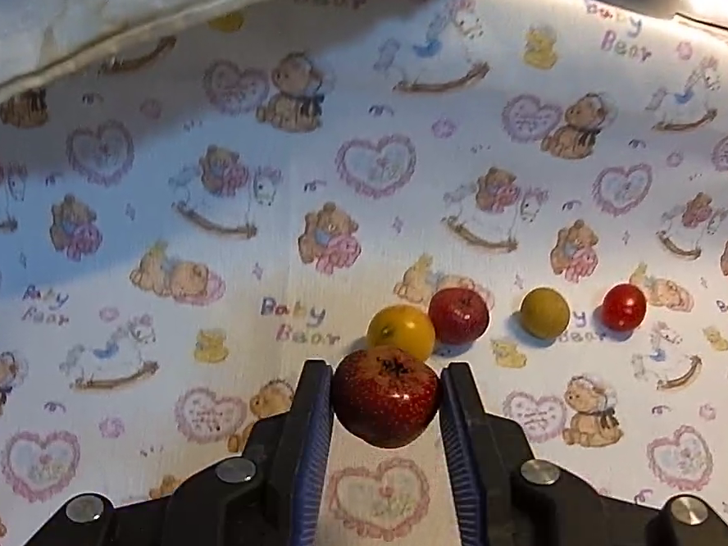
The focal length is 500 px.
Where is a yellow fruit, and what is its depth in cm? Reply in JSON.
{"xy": [402, 330], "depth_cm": 19.5}
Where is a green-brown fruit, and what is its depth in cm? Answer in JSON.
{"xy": [543, 311], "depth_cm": 22.1}
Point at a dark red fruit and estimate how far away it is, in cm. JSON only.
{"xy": [385, 406], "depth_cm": 10.7}
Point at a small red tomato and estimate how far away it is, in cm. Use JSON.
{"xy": [625, 304], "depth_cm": 22.9}
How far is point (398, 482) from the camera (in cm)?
16.7
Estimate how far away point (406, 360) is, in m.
0.116
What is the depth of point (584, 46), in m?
0.194
